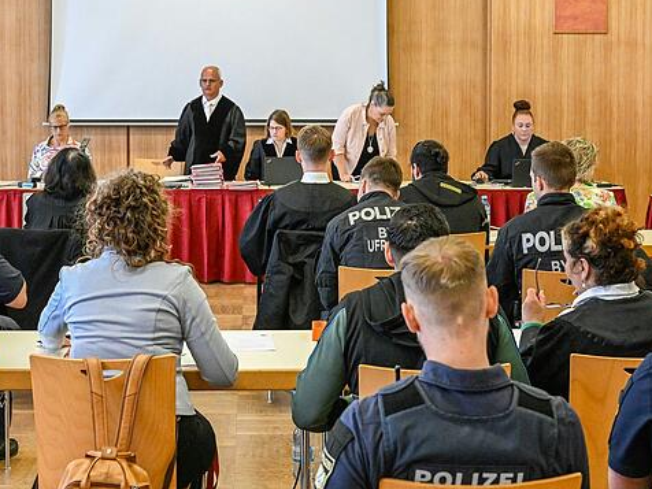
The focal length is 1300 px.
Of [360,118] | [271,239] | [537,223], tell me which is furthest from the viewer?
[360,118]

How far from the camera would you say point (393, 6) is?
11564 millimetres

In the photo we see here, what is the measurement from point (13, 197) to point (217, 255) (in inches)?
59.0

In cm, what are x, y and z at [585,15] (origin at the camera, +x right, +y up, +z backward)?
(223, 197, -1136)

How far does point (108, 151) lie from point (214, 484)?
24.5ft

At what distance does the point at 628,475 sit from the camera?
282 centimetres

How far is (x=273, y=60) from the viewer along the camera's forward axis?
11.3m

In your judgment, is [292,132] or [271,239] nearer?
[271,239]

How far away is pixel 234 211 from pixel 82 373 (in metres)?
5.85

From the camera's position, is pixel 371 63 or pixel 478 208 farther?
pixel 371 63

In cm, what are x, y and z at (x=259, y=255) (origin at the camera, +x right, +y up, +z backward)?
(-34, -6, -662)

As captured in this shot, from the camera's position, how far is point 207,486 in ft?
13.6

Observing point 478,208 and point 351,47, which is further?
point 351,47

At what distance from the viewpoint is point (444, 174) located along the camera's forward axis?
6750 mm

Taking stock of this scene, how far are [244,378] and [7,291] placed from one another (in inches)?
56.3

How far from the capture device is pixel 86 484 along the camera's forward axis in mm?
3067

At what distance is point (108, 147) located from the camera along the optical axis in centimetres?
1141

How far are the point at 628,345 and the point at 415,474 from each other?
4.82ft

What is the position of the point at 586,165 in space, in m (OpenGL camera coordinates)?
(1.39, 0.42, -7.02)

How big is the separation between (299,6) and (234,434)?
607cm

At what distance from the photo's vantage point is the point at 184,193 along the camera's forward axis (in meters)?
9.08

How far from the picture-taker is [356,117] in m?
9.85

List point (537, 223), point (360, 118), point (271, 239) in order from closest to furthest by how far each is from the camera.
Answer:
point (537, 223) < point (271, 239) < point (360, 118)
